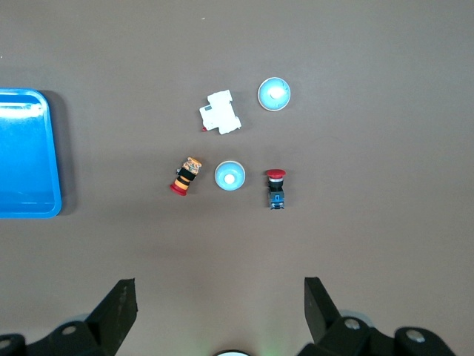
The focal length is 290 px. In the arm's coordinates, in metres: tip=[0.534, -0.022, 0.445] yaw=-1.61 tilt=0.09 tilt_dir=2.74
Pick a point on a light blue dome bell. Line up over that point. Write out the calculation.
Light blue dome bell: pixel (274, 90)
Where the gripper would land: (238, 166)
Error right in the image ≈ 0.070 m
Error up in the image ≈ 0.144 m
Image right, in the arm's axes = (cos(yaw), sin(yaw)) = (cos(-1.61), sin(-1.61)) = (-0.039, -0.999)
Image up, in the arm's axes = (-sin(yaw), cos(yaw)) = (0.999, -0.039)
Move = error right · image right + error up · image up = 0.070 · (-0.039, -0.999) + 0.144 · (0.999, -0.039) = (0.141, -0.076) m
Goal = tip + move = (0.534, -0.022) + (0.141, -0.076) = (0.675, -0.098) m
Distance to move = √(0.141² + (-0.076)²) = 0.160 m
Lined up before the move (within 0.02 m)? 0.160 ≥ 0.02, so no
